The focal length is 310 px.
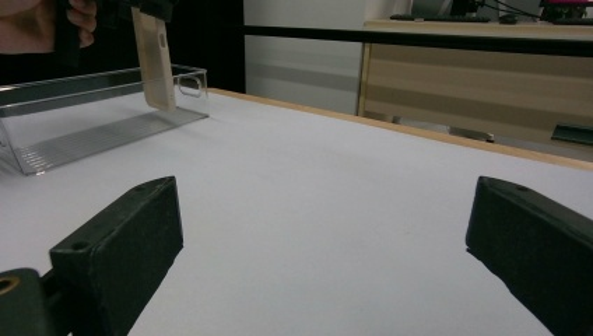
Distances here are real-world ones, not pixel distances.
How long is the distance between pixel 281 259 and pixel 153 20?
14.91 inches

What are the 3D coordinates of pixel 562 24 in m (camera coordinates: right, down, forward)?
(1.064, -0.571, 1.206)

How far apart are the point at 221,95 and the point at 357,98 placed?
3.529ft

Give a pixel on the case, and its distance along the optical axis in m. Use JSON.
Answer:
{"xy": [154, 59], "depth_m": 0.431}

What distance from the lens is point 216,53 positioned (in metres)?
1.435

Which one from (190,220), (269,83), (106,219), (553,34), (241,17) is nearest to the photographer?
(106,219)

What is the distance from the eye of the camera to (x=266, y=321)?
0.169m

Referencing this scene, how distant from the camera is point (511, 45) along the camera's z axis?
0.892 m

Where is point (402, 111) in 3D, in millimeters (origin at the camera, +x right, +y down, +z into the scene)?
(527, -280, 1506)

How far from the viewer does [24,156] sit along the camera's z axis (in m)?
0.309

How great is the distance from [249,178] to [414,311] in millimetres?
195

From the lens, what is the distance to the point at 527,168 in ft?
1.122

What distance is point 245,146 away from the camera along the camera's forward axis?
39.2cm

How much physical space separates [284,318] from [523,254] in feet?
0.426

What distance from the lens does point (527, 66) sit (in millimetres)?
1156

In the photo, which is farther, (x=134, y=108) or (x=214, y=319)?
(x=134, y=108)

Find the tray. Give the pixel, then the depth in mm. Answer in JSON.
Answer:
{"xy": [90, 140], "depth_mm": 360}

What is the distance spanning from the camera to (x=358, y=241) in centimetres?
23.0

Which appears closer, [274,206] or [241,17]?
[274,206]
